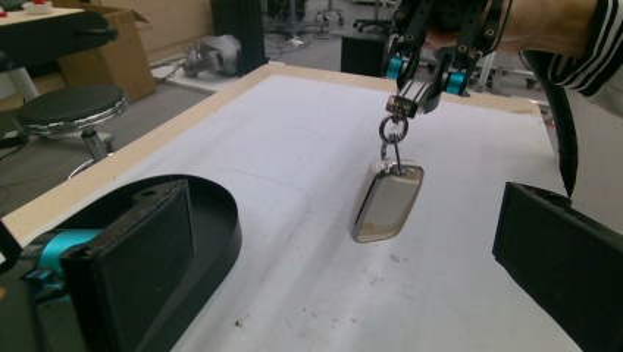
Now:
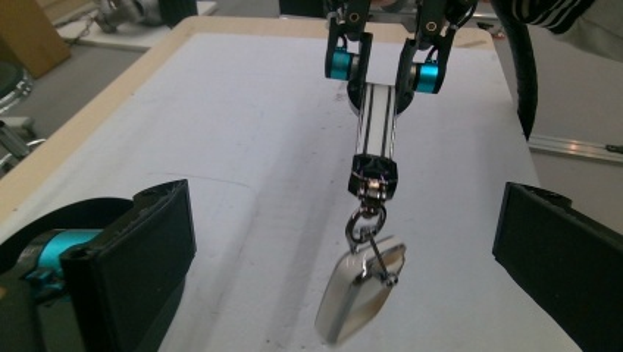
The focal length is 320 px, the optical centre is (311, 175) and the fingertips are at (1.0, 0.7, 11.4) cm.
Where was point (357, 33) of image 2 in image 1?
[410, 48]
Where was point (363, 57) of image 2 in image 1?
[411, 63]
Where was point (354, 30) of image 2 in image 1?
[408, 46]
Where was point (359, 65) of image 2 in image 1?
[407, 67]
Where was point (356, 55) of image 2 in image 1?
[406, 61]
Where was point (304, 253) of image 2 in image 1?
[345, 247]
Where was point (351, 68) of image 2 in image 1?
[402, 69]
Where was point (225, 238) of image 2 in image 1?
[278, 225]
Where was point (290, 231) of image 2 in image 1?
[334, 228]
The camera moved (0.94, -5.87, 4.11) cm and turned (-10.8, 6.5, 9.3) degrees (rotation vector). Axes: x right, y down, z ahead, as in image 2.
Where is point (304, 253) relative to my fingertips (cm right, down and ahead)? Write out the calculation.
Same point in image 1: (345, 247)
Lens distortion: small
Without the rotation = (345, 247) rotated by (10.8, -6.5, -9.3) degrees = (314, 182)
Disparity in y = 182 - 253 = -71 px
Pixels from centre = 182 - 175 = 7 px
Depth = (focal length * move down - pixels from centre * move ahead) / disparity = (320 * (-5.87) - 7 * 4.11) / (-71) = (-1878.4 - 28.77) / (-71) = -1907.17 / (-71) = 26.9 cm
Right of the camera = (x - centre x) * depth / focal length = (304 - 311) * 26.9 / 320 = -0.6 cm
Down from the camera = (y - centre y) * depth / focal length = (253 - 175) * 26.9 / 320 = 6.6 cm
From the fingertips = (right, down, depth) - fingertips = (-0.6, 6.6, 26.9) - (1.0, 0.7, 11.4) = (-1.6, 5.9, 15.5) cm
Would the fingertips close on that exact spot? no
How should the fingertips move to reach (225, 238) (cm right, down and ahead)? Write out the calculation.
Same point in image 1: (278, 225)
Lens distortion: small
Without the rotation = (278, 225) rotated by (10.8, -6.5, -9.3) degrees = (245, 172)
Disparity in y = 172 - 238 = -66 px
Pixels from centre = 172 - 175 = -3 px
Depth = (focal length * move down - pixels from centre * move ahead) / disparity = (320 * (-5.87) - (-3) * 4.11) / (-66) = (-1878.4 - (-12.33)) / (-66) = -1866.07 / (-66) = 28.3 cm
Right of the camera = (x - centre x) * depth / focal length = (225 - 311) * 28.3 / 320 = -7.6 cm
Down from the camera = (y - centre y) * depth / focal length = (238 - 175) * 28.3 / 320 = 5.6 cm
From the fingertips = (right, down, depth) - fingertips = (-7.6, 5.6, 28.3) - (1.0, 0.7, 11.4) = (-8.6, 4.9, 16.9) cm
Would the fingertips close on that exact spot? no
